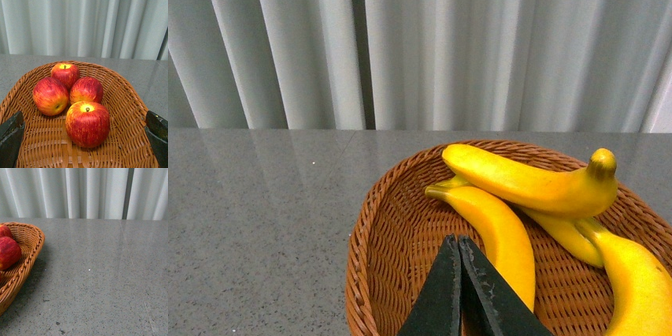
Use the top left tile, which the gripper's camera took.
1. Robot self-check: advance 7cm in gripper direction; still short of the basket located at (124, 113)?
yes
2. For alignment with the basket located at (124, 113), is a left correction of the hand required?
no
